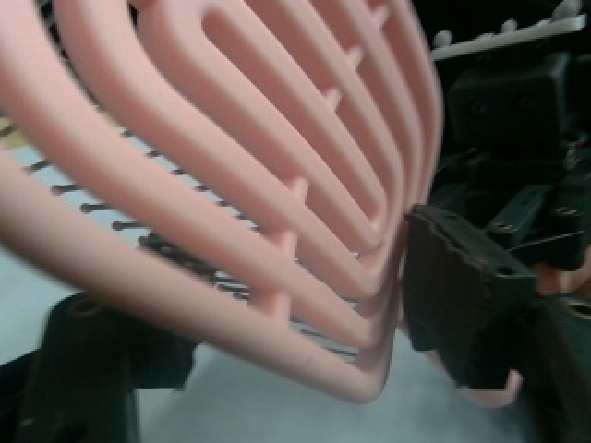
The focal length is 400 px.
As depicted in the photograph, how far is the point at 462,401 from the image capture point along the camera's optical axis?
12.13 inches

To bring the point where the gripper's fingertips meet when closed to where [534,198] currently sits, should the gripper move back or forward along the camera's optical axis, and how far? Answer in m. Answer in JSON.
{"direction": "forward", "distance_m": 0.039}

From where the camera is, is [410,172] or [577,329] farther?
[410,172]

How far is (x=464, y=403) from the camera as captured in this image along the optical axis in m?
0.31

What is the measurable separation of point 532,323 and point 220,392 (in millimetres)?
207

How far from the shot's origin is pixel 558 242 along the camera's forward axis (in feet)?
0.45

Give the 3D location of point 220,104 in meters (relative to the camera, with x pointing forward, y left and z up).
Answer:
(0.063, 0.012, 0.019)

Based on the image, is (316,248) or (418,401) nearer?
(316,248)

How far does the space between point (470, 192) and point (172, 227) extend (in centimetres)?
15.3

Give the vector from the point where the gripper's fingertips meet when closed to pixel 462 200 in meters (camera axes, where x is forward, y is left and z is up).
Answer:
(0.062, -0.067, 0.016)

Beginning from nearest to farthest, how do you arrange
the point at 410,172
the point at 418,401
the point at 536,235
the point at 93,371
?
the point at 93,371 < the point at 410,172 < the point at 536,235 < the point at 418,401

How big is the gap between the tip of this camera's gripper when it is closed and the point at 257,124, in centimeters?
5.2

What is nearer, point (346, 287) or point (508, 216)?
point (346, 287)

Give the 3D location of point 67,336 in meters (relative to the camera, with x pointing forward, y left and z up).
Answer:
(0.063, 0.037, -0.019)

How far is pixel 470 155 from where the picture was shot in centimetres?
18.3

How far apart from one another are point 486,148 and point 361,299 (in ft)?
0.40

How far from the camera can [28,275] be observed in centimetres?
25.2

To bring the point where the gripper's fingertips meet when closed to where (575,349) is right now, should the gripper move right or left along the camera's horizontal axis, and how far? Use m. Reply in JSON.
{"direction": "right", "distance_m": 0.037}

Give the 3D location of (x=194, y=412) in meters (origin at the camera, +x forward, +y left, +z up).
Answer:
(0.221, 0.057, -0.107)

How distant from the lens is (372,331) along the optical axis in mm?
93

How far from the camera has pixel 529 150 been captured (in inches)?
6.66

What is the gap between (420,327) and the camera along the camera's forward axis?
9.7 cm

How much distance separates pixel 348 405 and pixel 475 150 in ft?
0.59

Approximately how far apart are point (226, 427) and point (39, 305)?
13.7 centimetres

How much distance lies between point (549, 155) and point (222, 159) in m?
0.15

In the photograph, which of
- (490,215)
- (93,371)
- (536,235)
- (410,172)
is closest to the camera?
(93,371)

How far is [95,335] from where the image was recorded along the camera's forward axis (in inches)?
2.53
